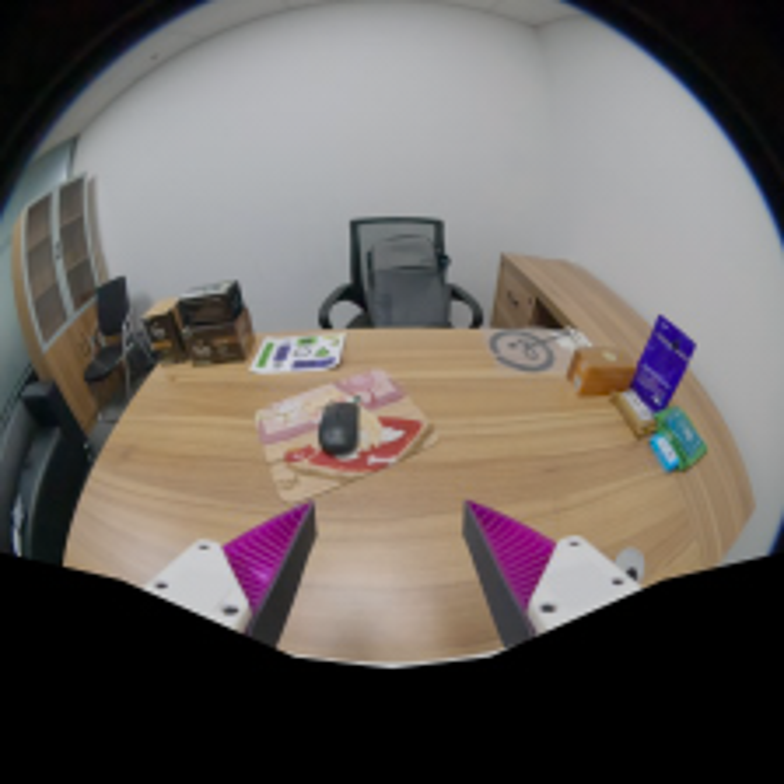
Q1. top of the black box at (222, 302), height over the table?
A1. It reaches 0.168 m.

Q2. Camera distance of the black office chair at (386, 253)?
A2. It's 1.183 m away.

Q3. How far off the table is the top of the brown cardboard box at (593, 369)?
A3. It reaches 0.078 m.

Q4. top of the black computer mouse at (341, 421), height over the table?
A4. Its top is 0.029 m up.

